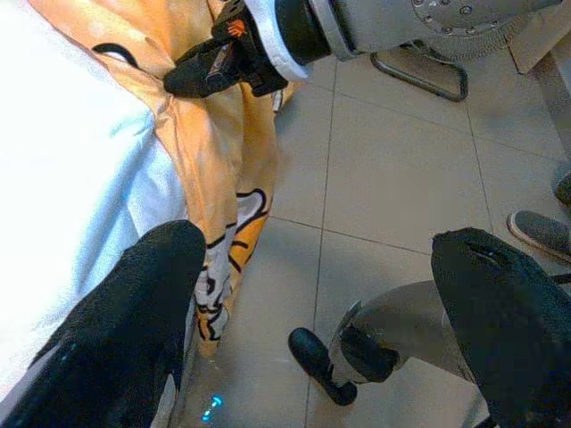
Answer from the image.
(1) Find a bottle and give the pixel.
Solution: I can't find the bottle in this picture.
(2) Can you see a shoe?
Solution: Yes
